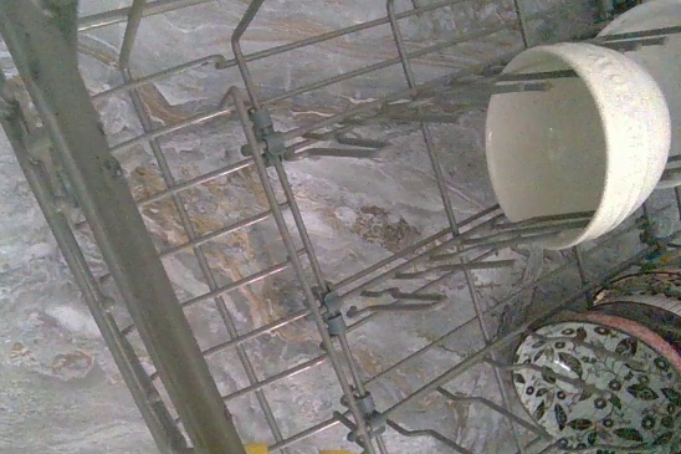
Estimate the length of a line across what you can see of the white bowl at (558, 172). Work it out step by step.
Physical span ≈ 10.2 cm
Edge pixels: (578, 44), (578, 243)
Span in pixels = 243 - 44 = 199 px
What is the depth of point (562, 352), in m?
0.351
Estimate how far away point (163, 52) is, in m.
0.291
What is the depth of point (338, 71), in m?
0.336
